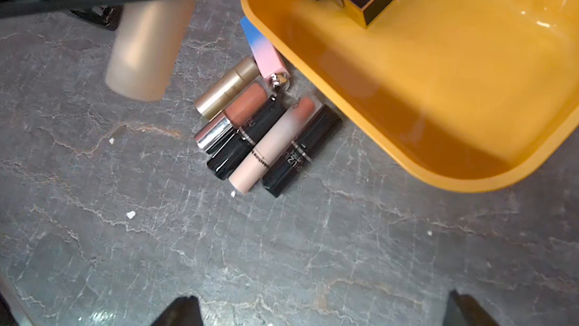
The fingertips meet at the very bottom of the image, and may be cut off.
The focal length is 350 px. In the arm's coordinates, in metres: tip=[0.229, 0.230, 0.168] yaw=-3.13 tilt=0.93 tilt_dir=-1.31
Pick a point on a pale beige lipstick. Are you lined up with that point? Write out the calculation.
Pale beige lipstick: at (144, 48)
Going straight down, the gripper lands at: (394, 301)
Error right in the picture ~ -0.055 m
Error up in the picture ~ 0.076 m
Picture right, in the arm's axes = (cos(yaw), sin(yaw)) = (cos(-3.13), sin(-3.13)) = (-1.000, -0.012)
Picture up, in the arm's axes = (-sin(yaw), cos(yaw)) = (0.012, -1.000)
Move = error right * picture right + error up * picture up = -0.055 * (-1.000, -0.012) + 0.076 * (0.012, -1.000) = (0.056, -0.075) m
Target = tip + move = (0.229, 0.230) + (0.056, -0.075) = (0.285, 0.155) m
Distance to move = sqrt(0.056**2 + (-0.075)**2) = 0.094 m
Lined up (within 0.02 m)? 0.094 >= 0.02, so no
